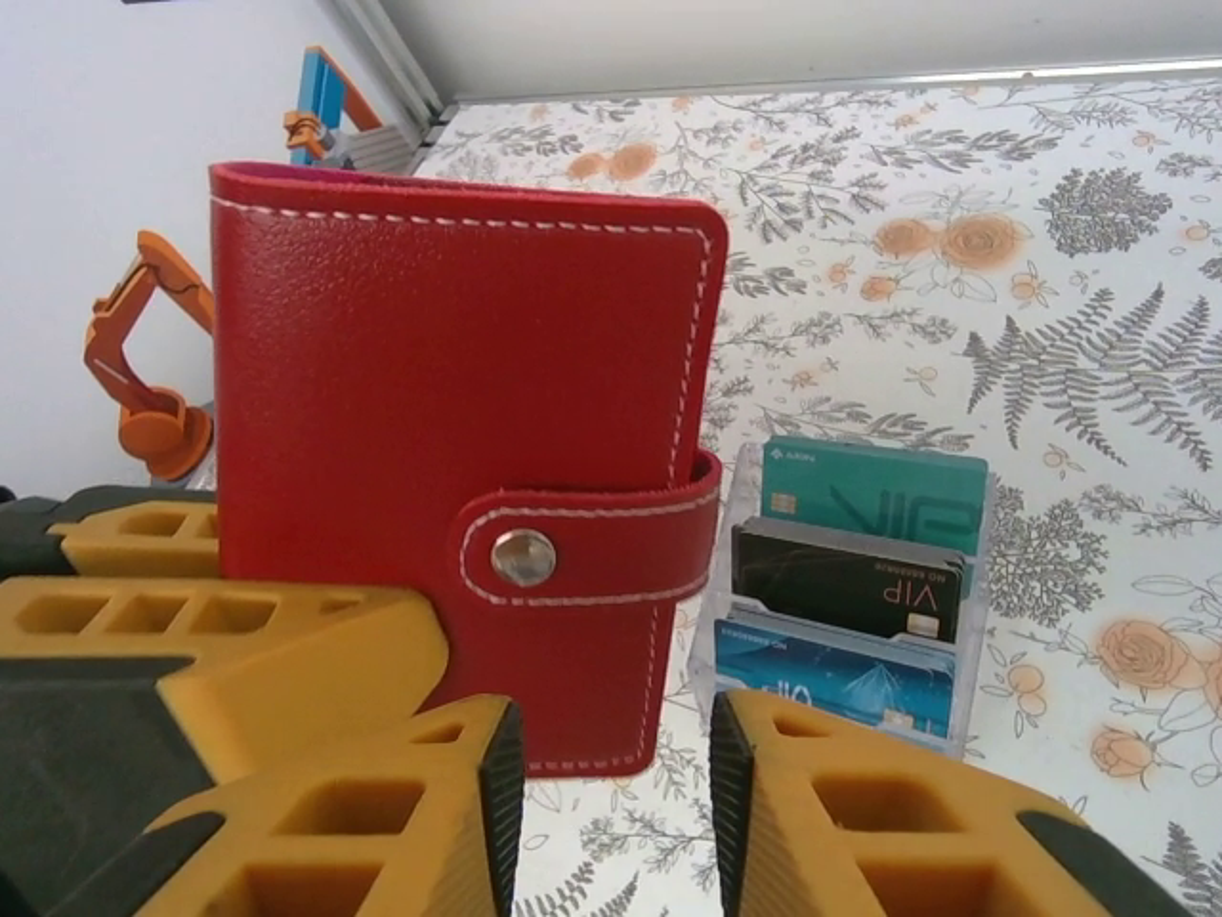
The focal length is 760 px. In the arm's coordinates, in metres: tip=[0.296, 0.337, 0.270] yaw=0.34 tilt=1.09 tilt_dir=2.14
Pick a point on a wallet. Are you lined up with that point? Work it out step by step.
Wallet: at (440, 440)
Going straight down, the gripper lands at: (872, 877)
Error right in the picture ≈ -0.020 m
Error up in the picture ≈ 0.039 m
Picture right, in the arm's axes = (cos(yaw), sin(yaw)) = (cos(0.34), sin(0.34)) = (0.943, 0.333)
Picture up, in the arm's axes = (-sin(yaw), cos(yaw)) = (-0.333, 0.943)
Move = error right × picture right + error up × picture up = -0.020 × (0.943, 0.333) + 0.039 × (-0.333, 0.943) = (-0.032, 0.030) m
Goal = tip + move = (0.296, 0.337) + (-0.032, 0.030) = (0.264, 0.367) m
Distance to move = √((-0.032)² + 0.030²) = 0.044 m
Lined up (within 0.02 m)? 0.044 ≥ 0.02, so no
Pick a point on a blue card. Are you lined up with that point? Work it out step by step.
Blue card: at (831, 679)
Going straight down, the gripper lands at: (872, 877)
Error right in the picture ≈ 0.002 m
Error up in the picture ≈ 0.065 m
Picture right, in the arm's axes = (cos(yaw), sin(yaw)) = (cos(0.34), sin(0.34)) = (0.943, 0.333)
Picture up, in the arm's axes = (-sin(yaw), cos(yaw)) = (-0.333, 0.943)
Move = error right × picture right + error up × picture up = 0.002 × (0.943, 0.333) + 0.065 × (-0.333, 0.943) = (-0.020, 0.062) m
Goal = tip + move = (0.296, 0.337) + (-0.020, 0.062) = (0.276, 0.399) m
Distance to move = √((-0.020)² + 0.062²) = 0.065 m
Lined up (within 0.02 m)? 0.065 ≥ 0.02, so no
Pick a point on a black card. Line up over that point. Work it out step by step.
Black card: at (841, 574)
Going straight down, the gripper lands at: (872, 877)
Error right in the picture ≈ 0.014 m (measured parallel to the ground, though from here the point appears left of the landing spot)
Error up in the picture ≈ 0.101 m
Picture right, in the arm's axes = (cos(yaw), sin(yaw)) = (cos(0.34), sin(0.34)) = (0.943, 0.333)
Picture up, in the arm's axes = (-sin(yaw), cos(yaw)) = (-0.333, 0.943)
Move = error right × picture right + error up × picture up = 0.014 × (0.943, 0.333) + 0.101 × (-0.333, 0.943) = (-0.020, 0.100) m
Goal = tip + move = (0.296, 0.337) + (-0.020, 0.100) = (0.276, 0.437) m
Distance to move = √((-0.020)² + 0.100²) = 0.102 m
Lined up to begin with (within 0.02 m)? 0.102 ≥ 0.02, so no
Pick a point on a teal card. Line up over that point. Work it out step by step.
Teal card: at (875, 501)
Going straight down, the gripper lands at: (872, 877)
Error right in the picture ≈ 0.031 m
Error up in the picture ≈ 0.128 m
Picture right, in the arm's axes = (cos(yaw), sin(yaw)) = (cos(0.34), sin(0.34)) = (0.943, 0.333)
Picture up, in the arm's axes = (-sin(yaw), cos(yaw)) = (-0.333, 0.943)
Move = error right × picture right + error up × picture up = 0.031 × (0.943, 0.333) + 0.128 × (-0.333, 0.943) = (-0.013, 0.131) m
Goal = tip + move = (0.296, 0.337) + (-0.013, 0.131) = (0.283, 0.468) m
Distance to move = √((-0.013)² + 0.131²) = 0.132 m
Lined up to begin with (within 0.02 m)? 0.132 ≥ 0.02, so no
